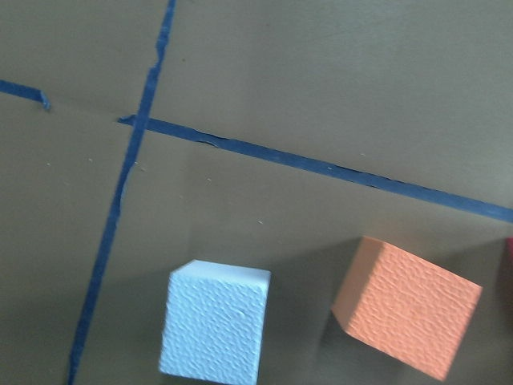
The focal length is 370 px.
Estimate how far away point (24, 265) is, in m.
0.296
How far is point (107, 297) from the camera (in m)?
0.290
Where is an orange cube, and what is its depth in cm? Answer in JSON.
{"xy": [401, 304], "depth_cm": 21.7}
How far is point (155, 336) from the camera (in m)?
0.285
